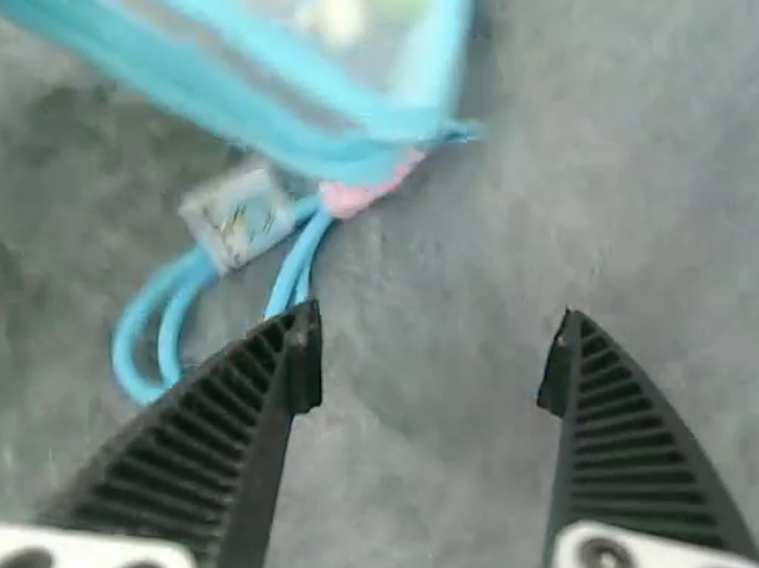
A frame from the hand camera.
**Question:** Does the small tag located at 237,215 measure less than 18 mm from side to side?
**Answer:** Nope.

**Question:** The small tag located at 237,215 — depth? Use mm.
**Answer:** 231 mm.

